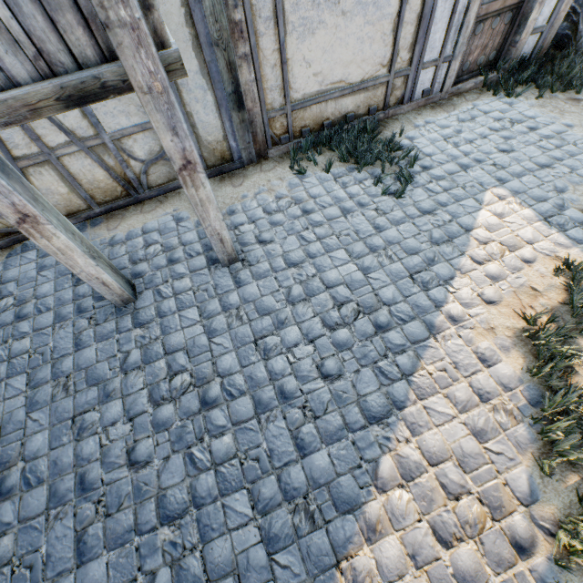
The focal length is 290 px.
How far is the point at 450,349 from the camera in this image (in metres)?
3.02

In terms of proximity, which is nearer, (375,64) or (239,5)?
(239,5)

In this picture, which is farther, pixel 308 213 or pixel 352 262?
pixel 308 213

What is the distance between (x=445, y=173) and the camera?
4367mm

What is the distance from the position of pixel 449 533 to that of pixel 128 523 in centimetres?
265

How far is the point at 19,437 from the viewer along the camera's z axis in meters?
2.95

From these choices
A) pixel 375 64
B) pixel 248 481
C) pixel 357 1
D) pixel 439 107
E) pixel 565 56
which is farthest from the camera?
pixel 565 56

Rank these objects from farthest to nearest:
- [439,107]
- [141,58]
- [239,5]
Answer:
1. [439,107]
2. [239,5]
3. [141,58]

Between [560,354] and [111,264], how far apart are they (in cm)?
470

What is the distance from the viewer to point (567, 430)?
7.66 ft

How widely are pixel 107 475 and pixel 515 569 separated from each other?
3.42 m

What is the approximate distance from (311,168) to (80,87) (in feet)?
10.9

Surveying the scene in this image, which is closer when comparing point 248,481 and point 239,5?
point 248,481

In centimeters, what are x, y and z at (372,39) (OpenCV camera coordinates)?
(115, -358, 415)

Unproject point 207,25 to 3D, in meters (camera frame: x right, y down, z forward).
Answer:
(-0.95, -3.01, 3.30)

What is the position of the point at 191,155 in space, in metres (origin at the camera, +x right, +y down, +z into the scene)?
(-0.86, -1.18, 2.52)

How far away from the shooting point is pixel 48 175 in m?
3.89

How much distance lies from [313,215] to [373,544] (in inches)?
142

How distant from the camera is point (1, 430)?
118 inches

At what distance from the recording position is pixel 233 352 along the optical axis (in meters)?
3.22

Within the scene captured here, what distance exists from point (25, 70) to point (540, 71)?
7.63 meters

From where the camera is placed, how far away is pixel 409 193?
4.22m

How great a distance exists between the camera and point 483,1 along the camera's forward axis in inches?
171
